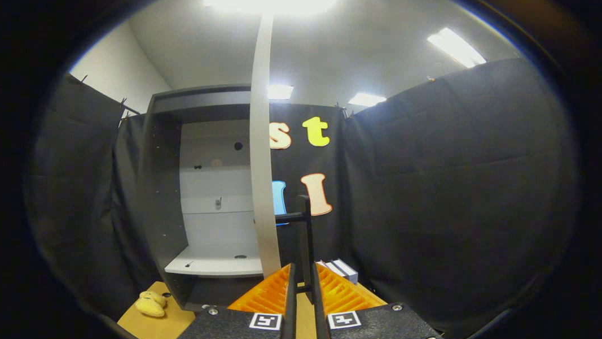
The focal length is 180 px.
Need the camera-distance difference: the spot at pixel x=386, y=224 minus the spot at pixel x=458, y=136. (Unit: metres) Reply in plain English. About 0.339 meters further away.
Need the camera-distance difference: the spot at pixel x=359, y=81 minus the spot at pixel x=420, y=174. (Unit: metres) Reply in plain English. About 1.759 meters further away.
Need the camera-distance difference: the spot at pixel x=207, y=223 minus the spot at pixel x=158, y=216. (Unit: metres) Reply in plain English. About 0.206 meters further away.
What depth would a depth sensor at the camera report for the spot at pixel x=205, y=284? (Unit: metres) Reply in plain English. Its depth is about 0.548 meters.
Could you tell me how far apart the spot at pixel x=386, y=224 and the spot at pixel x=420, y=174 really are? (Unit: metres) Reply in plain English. Roughly 0.389 meters in a straight line.
